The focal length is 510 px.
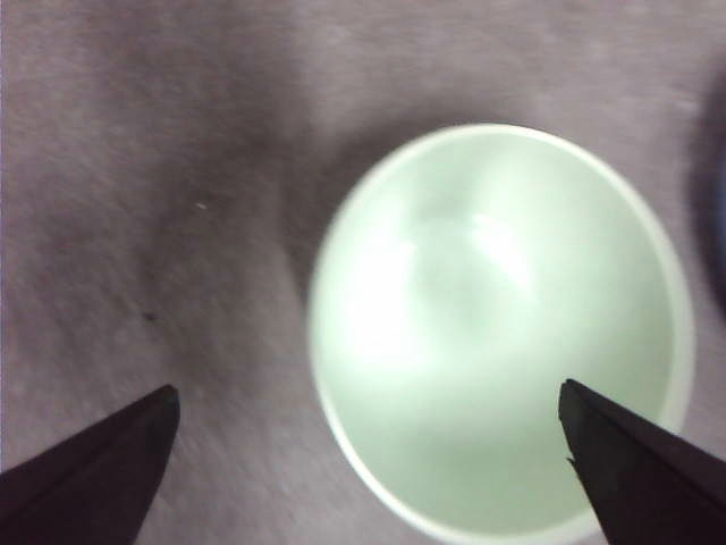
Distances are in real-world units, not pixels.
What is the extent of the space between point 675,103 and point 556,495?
201mm

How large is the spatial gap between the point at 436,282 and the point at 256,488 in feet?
0.36

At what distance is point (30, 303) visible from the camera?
0.19m

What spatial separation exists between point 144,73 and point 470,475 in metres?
0.20

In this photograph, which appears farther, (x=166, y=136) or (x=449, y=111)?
(x=449, y=111)

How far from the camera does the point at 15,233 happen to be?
19.2cm

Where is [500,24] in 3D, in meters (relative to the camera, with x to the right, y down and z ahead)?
(0.061, -0.117, 0.243)

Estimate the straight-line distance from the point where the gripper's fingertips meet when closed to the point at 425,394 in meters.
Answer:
0.09

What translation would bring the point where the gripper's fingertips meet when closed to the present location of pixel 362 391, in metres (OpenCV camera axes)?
(-0.004, 0.013, 0.063)

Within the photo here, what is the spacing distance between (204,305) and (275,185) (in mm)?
57

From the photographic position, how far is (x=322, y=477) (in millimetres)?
210

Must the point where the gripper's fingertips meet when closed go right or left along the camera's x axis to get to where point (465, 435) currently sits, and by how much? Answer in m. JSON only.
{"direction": "right", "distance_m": 0.037}

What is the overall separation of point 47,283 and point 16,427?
53 millimetres

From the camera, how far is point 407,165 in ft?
0.56

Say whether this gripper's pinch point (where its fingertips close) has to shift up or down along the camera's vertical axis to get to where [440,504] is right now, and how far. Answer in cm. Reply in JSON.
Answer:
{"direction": "down", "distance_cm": 4.7}

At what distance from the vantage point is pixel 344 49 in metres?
0.23

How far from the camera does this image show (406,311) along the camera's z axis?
21.5 cm

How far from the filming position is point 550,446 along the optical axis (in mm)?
203

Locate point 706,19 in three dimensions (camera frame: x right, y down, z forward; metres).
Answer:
(0.176, -0.133, 0.270)

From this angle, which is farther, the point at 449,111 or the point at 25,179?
the point at 449,111

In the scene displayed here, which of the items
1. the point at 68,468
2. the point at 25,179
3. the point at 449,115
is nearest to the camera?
the point at 68,468

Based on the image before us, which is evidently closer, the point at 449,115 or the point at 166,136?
the point at 166,136

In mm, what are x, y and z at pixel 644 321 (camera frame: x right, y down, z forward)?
(107, 19, 203)

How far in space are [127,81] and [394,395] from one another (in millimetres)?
163

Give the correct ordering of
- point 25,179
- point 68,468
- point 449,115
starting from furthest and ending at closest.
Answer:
point 449,115 → point 25,179 → point 68,468

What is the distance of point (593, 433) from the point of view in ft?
0.34

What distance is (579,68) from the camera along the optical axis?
9.83 inches
